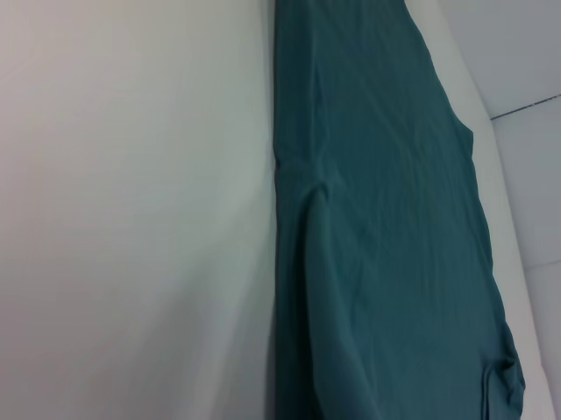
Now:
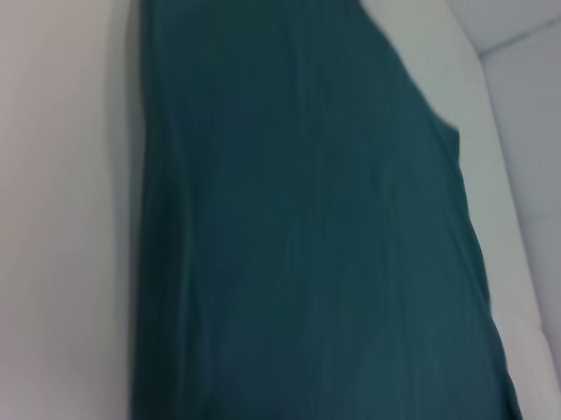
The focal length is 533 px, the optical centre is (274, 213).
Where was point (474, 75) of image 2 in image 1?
[487, 133]
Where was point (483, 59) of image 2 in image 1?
[494, 123]
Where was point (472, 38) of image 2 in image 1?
[485, 101]
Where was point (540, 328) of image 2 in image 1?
[541, 368]
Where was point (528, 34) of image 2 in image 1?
[536, 103]
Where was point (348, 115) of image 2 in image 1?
[405, 128]
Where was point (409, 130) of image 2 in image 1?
[445, 158]
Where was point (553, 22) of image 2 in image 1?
[560, 94]
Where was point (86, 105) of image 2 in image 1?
[255, 55]
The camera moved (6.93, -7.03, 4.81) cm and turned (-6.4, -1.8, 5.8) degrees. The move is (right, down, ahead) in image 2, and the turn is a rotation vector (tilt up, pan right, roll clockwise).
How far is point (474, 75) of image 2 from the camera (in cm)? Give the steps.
Same point in image 1: (487, 133)
Lens distortion: small
With the camera's turn undone = (487, 133) rotated by (6.4, 1.8, -5.8) degrees = (500, 46)
Parallax in y = 46 - 75 = -29 px
Pixels from centre = 46 - 213 = -167 px
Depth = (focal length * move down - pixels from centre * move ahead) / parallax = (533 * (-7.03) - (-167) * 4.81) / (-29) = (-3746.99 - (-803.27)) / (-29) = -2943.72 / (-29) = 101.5 cm
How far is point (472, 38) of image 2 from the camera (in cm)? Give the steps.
Same point in image 1: (485, 101)
Lens distortion: small
With the camera's turn undone = (485, 101) rotated by (6.4, 1.8, -5.8) degrees = (496, 12)
Parallax in y = 12 - 38 = -26 px
Pixels from centre = 12 - 213 = -201 px
Depth = (focal length * move down - pixels from centre * move ahead) / parallax = (533 * (-7.03) - (-201) * 4.81) / (-26) = (-3746.99 - (-966.81)) / (-26) = -2780.18 / (-26) = 106.9 cm
